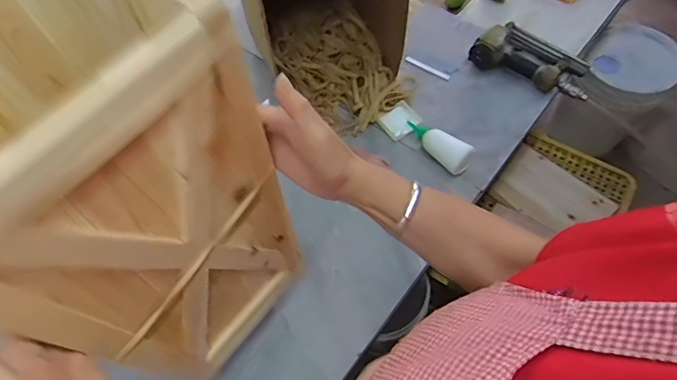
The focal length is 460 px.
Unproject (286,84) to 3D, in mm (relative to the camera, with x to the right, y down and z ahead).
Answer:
(-43, -88, 380)

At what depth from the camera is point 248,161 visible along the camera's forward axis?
0.445 metres

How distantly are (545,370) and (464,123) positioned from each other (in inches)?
29.97

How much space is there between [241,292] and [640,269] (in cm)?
44.1

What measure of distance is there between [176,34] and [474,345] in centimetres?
28.5

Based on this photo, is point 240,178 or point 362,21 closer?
point 240,178

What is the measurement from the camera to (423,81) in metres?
1.020

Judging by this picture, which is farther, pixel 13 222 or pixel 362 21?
pixel 362 21

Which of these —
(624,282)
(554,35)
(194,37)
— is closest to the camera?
(624,282)

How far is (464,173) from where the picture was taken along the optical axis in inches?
35.45

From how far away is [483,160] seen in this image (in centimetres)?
89.9

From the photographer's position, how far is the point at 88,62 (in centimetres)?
49.1

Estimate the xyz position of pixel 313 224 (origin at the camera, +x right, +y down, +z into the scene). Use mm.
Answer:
(-46, 63, 832)

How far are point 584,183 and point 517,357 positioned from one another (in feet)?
3.900

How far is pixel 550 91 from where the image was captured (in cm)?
98.9

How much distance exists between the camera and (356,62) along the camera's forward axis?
1017 millimetres

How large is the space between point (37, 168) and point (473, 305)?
30.9cm

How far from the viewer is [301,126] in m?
0.396

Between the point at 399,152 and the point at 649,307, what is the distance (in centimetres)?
72.2

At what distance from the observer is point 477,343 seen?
0.980ft

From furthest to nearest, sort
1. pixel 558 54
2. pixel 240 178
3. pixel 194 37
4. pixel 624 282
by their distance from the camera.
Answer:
1. pixel 558 54
2. pixel 240 178
3. pixel 194 37
4. pixel 624 282

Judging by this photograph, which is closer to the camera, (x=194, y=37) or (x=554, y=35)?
(x=194, y=37)

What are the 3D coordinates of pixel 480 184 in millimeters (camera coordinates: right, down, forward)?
(277, -10, 891)
